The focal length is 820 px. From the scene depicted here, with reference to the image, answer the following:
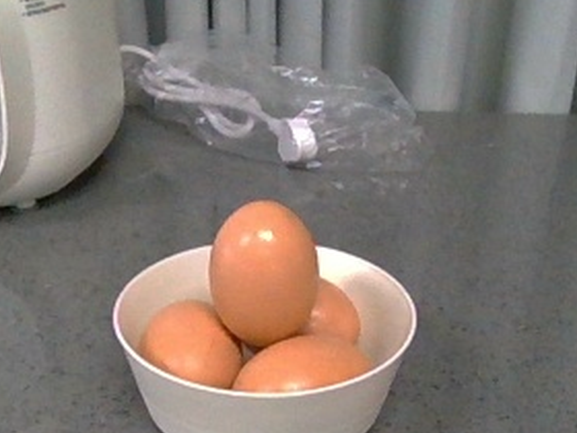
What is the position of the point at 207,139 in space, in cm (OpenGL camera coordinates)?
(-6.3, 5.8, -63.8)

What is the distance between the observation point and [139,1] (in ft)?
2.302

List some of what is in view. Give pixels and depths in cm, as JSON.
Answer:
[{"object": "egg bowl", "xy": [264, 411], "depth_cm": 27.1}]

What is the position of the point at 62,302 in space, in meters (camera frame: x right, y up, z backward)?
(-0.115, -0.044, -0.411)

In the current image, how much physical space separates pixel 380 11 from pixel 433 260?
322mm

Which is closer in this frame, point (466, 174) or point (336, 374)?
point (336, 374)

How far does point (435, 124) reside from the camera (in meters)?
0.701

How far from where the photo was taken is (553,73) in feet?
2.369

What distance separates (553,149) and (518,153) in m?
0.029

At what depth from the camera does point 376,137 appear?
1.935 feet

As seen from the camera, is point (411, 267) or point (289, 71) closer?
point (411, 267)

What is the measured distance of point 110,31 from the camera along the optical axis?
55.7 centimetres

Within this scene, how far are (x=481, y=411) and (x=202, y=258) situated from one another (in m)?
0.135

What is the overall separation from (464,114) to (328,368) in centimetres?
48.1

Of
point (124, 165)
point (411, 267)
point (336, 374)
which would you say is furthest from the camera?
point (124, 165)

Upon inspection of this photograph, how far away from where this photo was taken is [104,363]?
14.22 inches

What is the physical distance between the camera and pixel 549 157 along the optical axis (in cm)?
63.2

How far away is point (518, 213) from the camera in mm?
532
